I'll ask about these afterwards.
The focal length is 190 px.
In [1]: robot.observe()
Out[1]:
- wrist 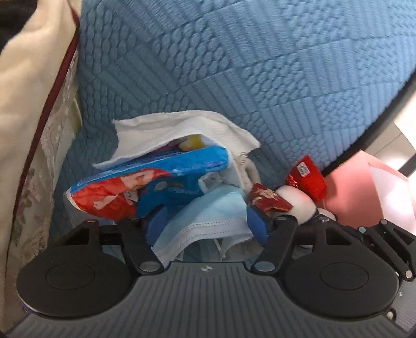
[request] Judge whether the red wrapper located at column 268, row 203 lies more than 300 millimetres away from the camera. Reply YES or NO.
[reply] NO
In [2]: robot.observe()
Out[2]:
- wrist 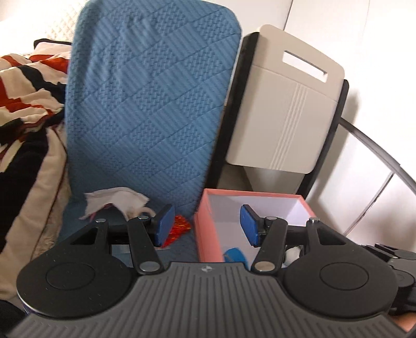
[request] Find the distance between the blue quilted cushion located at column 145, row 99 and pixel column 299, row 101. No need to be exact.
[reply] 365 millimetres
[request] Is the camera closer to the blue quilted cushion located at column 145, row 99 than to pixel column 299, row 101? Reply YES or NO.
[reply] YES
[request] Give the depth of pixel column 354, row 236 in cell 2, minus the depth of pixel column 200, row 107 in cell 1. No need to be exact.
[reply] 222 millimetres
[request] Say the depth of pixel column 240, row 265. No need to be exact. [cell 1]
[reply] 61 millimetres
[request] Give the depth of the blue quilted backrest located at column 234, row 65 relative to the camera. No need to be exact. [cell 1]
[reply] 172 millimetres
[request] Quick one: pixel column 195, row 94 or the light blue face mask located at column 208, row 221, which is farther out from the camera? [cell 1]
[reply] pixel column 195, row 94
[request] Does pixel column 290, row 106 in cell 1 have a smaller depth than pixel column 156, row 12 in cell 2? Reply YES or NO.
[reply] YES
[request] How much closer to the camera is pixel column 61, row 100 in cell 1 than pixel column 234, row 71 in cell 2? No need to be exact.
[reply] 242 millimetres
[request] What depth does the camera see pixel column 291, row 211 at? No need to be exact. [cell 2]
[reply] 582 millimetres
